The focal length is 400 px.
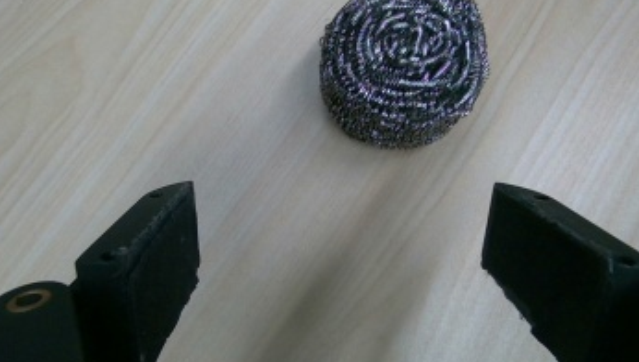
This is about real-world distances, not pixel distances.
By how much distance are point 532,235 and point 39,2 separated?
221 millimetres

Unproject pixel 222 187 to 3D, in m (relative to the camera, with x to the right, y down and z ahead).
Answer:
(-0.039, 0.003, 0.161)

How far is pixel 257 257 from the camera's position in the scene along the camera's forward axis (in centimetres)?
15.5

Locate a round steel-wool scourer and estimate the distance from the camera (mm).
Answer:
(405,61), 129 mm

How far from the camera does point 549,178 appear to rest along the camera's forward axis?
0.161 m

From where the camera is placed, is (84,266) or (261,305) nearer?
(84,266)

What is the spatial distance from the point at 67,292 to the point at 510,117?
6.47 inches

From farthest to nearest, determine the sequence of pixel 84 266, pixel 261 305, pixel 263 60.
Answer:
1. pixel 263 60
2. pixel 261 305
3. pixel 84 266

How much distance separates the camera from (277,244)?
0.512 ft

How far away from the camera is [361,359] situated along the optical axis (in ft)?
0.482

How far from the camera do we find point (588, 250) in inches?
2.77

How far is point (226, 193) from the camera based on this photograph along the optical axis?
0.161m

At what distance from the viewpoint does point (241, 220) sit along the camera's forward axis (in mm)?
158

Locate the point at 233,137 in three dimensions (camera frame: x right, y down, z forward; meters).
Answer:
(-0.036, -0.018, 0.166)

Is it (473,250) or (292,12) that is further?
(292,12)

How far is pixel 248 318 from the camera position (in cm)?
15.0

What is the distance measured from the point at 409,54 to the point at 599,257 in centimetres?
8.5

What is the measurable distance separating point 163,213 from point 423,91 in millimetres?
90
